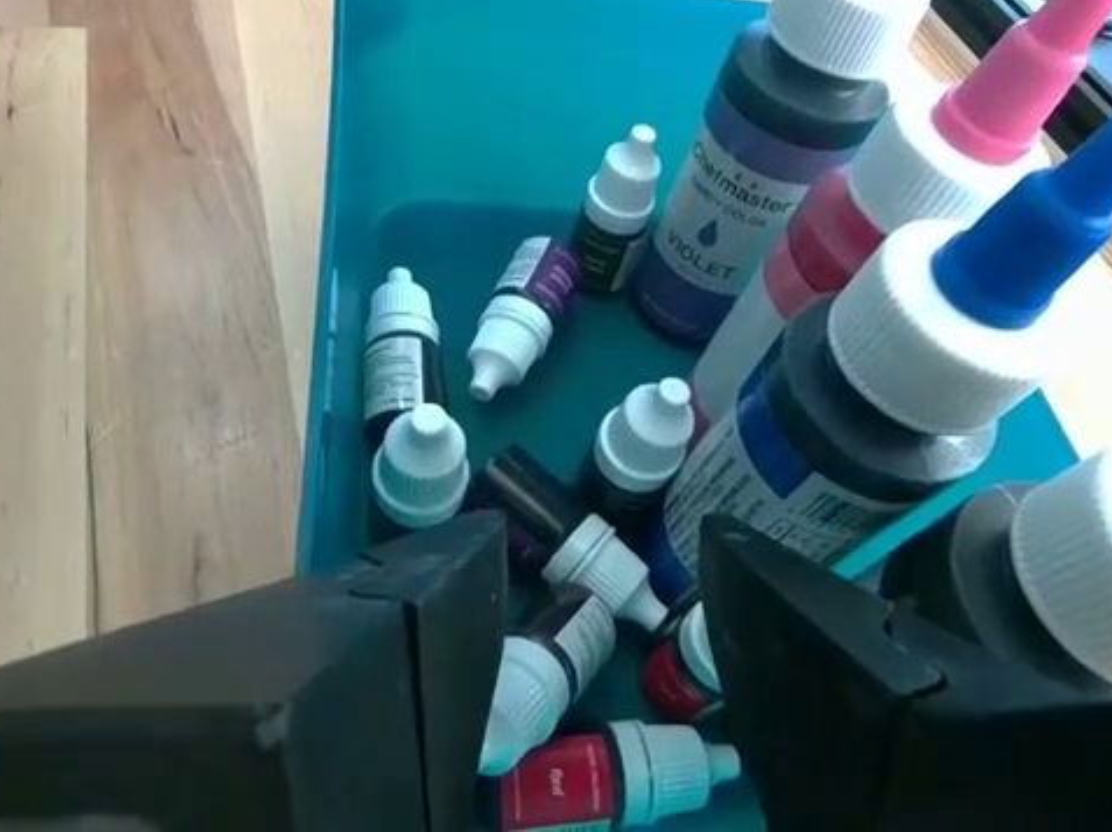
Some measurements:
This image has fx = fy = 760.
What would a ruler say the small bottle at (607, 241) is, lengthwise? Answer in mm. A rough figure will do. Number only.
45
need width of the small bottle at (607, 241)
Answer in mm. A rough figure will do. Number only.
16
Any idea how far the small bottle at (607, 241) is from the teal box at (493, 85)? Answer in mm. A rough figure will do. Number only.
49
